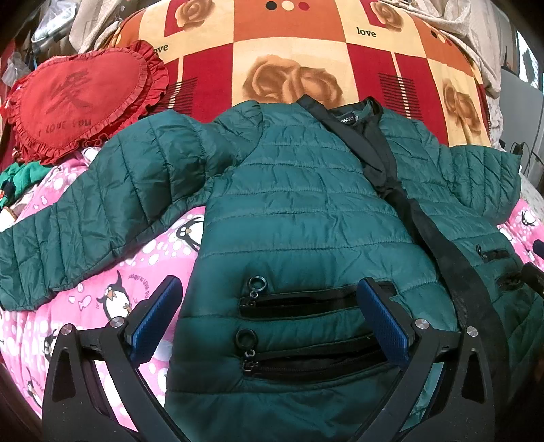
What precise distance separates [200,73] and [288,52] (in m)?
0.200

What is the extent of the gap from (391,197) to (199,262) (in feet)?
0.738

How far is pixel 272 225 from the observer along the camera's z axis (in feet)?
0.600

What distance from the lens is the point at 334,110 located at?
0.354m

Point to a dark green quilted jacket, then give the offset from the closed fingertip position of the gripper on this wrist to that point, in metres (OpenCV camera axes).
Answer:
(299, 211), offset (0.029, -0.046, 0.070)

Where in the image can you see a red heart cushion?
(78, 98)

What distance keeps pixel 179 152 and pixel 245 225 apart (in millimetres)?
120

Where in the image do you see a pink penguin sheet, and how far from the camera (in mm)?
(102, 288), 153 mm

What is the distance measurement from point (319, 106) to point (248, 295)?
0.347 meters

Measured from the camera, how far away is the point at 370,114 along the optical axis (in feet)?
1.091

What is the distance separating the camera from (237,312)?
0.125 m

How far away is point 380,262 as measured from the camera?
147 millimetres

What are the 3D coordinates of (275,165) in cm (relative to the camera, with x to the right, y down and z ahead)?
(0.7, -7.3, 26.1)

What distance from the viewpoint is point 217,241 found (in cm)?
17.1

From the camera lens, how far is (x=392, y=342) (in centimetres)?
6.5

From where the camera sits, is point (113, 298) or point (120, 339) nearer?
point (120, 339)

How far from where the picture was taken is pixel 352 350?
3.97 inches

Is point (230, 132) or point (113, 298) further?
point (230, 132)

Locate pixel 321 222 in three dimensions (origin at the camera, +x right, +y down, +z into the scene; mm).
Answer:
(47, -1, 186)

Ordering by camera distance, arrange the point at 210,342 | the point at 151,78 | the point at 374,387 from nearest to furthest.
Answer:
the point at 374,387
the point at 210,342
the point at 151,78
